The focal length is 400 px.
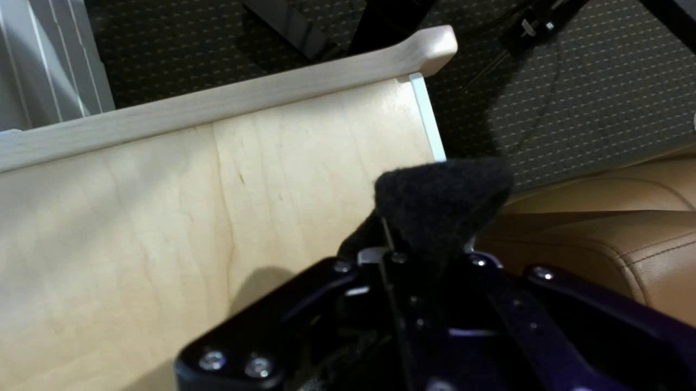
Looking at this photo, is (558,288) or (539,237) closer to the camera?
(558,288)

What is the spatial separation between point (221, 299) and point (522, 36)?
1140mm

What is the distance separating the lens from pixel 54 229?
0.757 ft

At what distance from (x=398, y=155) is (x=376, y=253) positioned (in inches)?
5.33

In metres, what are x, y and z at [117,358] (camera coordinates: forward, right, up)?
(0.231, -0.134, -0.093)

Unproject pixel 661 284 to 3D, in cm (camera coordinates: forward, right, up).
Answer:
(29.7, 23.3, -6.5)

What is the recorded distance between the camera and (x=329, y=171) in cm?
25.8

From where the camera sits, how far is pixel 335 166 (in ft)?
0.849

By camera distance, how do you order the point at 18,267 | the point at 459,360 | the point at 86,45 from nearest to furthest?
the point at 459,360
the point at 18,267
the point at 86,45

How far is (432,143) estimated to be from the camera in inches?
10.52

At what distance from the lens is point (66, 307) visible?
0.751ft

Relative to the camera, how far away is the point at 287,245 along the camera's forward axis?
251mm

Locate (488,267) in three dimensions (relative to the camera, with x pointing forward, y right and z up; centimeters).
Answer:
(12.5, 4.4, -2.2)

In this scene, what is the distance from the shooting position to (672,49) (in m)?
1.169

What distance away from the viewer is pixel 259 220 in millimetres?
250

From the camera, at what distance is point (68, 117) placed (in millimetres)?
551

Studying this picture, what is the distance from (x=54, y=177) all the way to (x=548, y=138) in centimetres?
113.6

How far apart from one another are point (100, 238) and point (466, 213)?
214 millimetres

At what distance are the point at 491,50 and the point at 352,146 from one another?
980mm

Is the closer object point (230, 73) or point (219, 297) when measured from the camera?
point (219, 297)

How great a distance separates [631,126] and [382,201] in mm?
1284

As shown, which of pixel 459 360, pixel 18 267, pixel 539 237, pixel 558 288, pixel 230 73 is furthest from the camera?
pixel 230 73

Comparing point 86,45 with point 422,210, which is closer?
point 422,210
